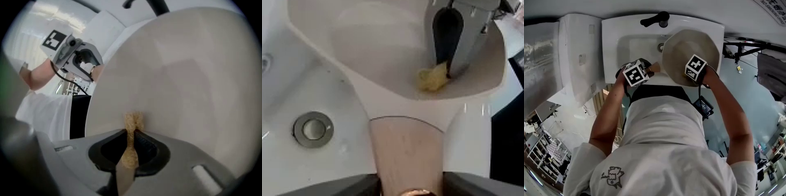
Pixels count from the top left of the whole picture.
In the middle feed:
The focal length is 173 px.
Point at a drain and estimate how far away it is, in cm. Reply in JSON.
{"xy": [313, 128], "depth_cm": 24.5}
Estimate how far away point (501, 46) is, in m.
0.21
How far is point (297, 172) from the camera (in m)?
0.20
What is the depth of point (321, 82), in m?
0.29
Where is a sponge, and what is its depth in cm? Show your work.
Pixel: (435, 78)
Edges: (417, 84), (446, 75)
Apparent size = sqrt((446 - 417)^2 + (84 - 75)^2) = 30 px
Real size ≈ 4.1 cm
Distance = focal length * real size / apparent size = 173 * 4.1 / 30 = 23.6 cm
